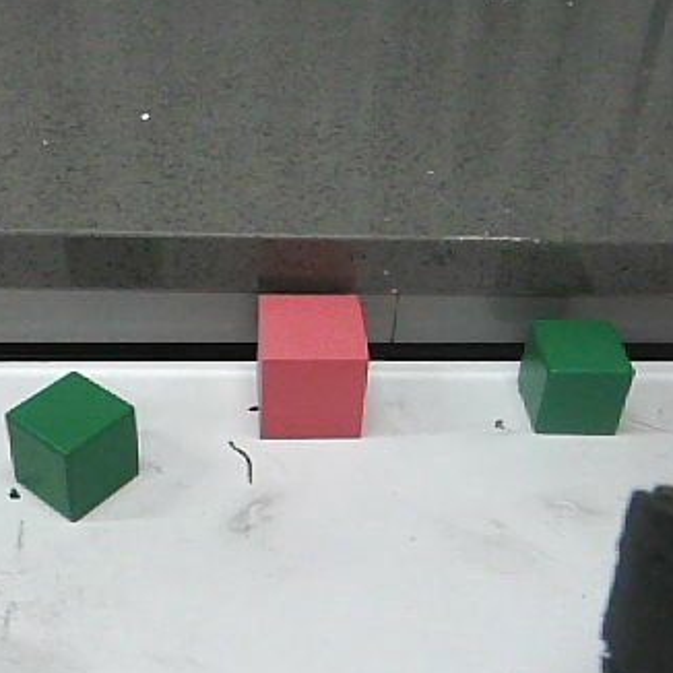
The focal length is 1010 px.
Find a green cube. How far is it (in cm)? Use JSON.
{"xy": [73, 446], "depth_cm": 50.0}
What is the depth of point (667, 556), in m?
0.088
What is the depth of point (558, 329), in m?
0.592
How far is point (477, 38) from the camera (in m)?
0.843
